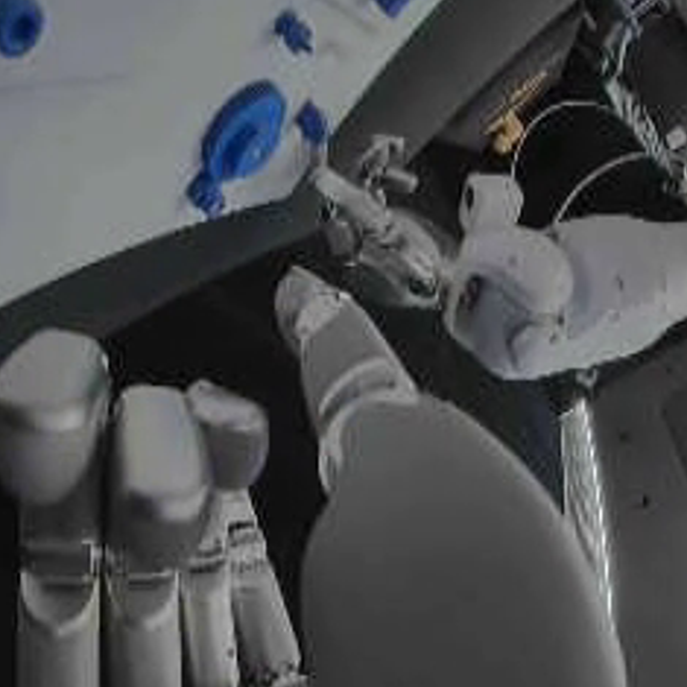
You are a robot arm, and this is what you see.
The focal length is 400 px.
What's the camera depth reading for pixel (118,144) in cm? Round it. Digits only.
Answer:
16
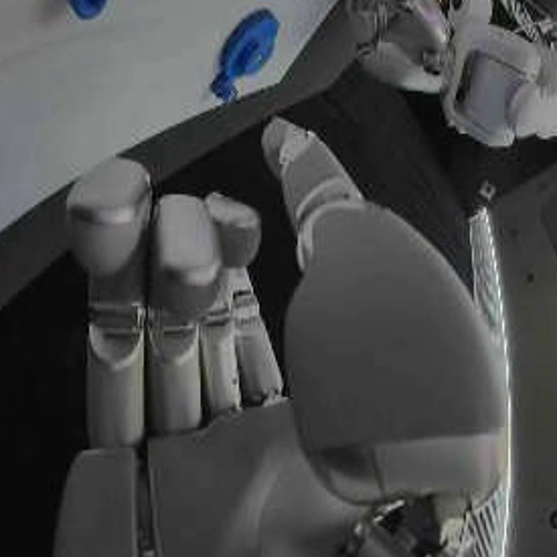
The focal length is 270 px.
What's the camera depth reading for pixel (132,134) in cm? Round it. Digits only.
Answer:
19
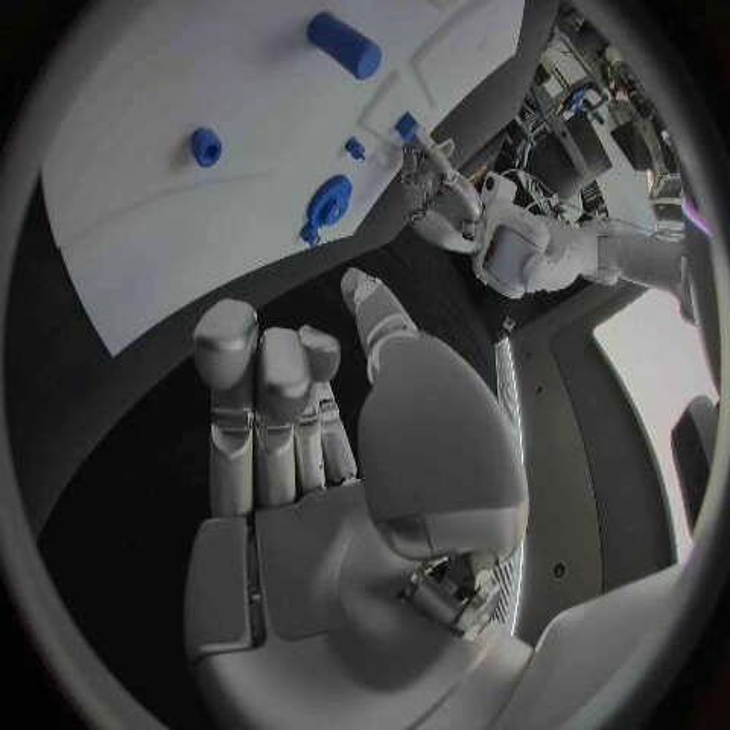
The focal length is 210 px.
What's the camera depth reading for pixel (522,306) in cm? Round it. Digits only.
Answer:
207
